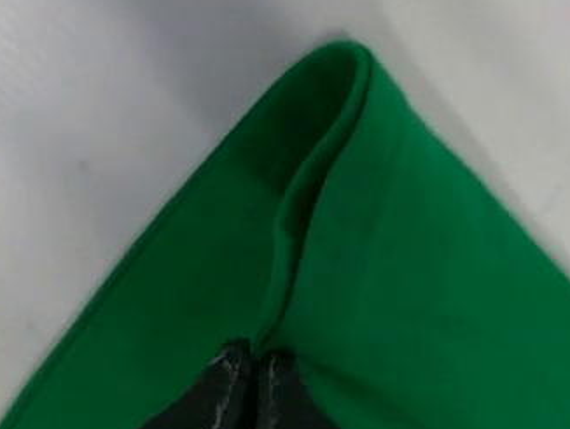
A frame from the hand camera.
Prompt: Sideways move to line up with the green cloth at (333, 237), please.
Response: 0.020 m right

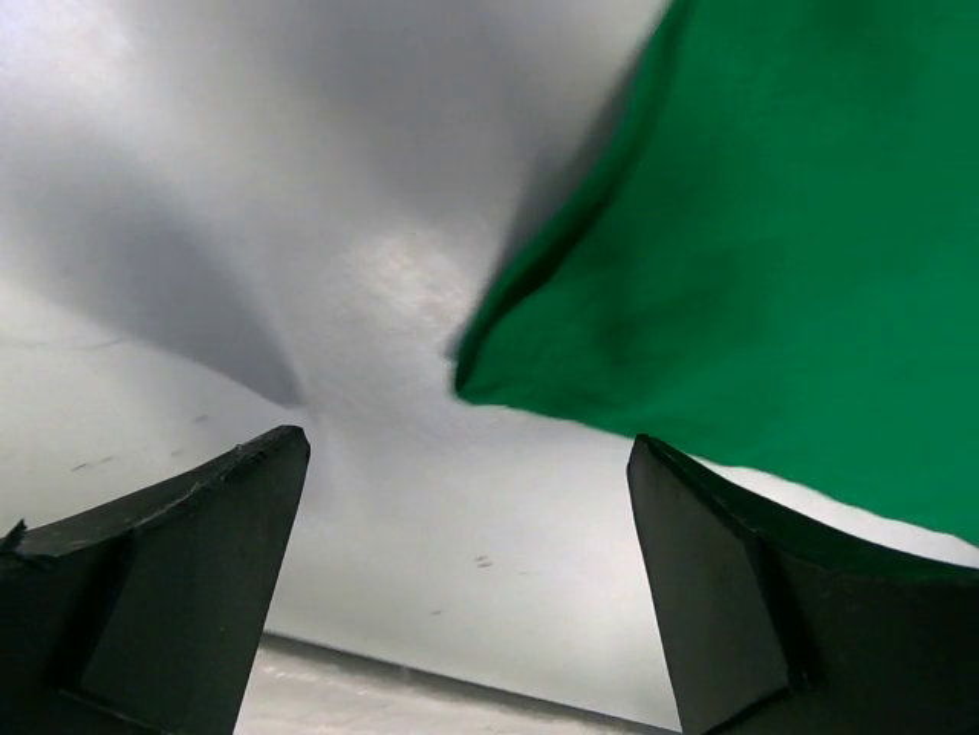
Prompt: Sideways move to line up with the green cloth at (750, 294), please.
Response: 0.073 m right

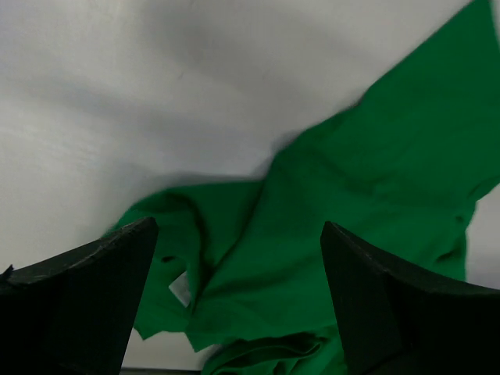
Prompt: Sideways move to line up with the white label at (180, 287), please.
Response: 0.048 m left

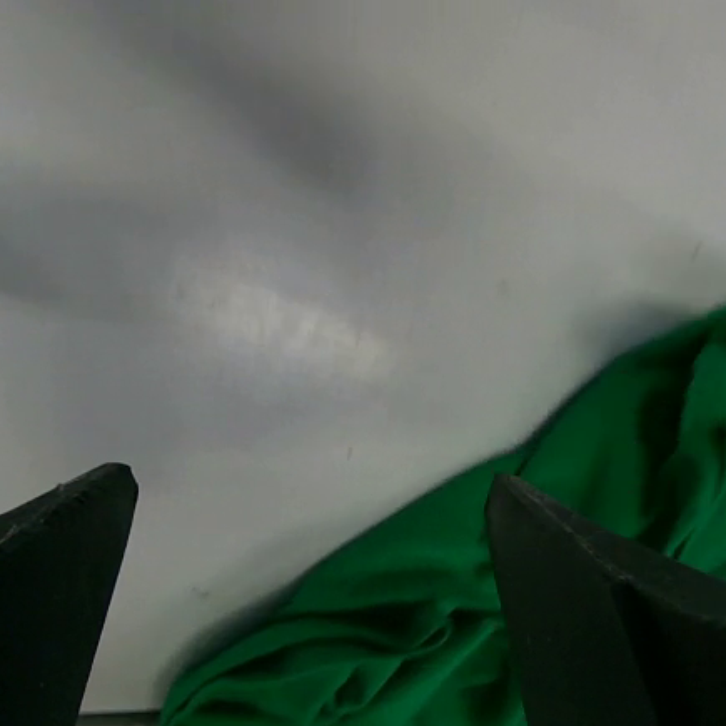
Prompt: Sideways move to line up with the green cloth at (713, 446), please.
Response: 0.145 m right

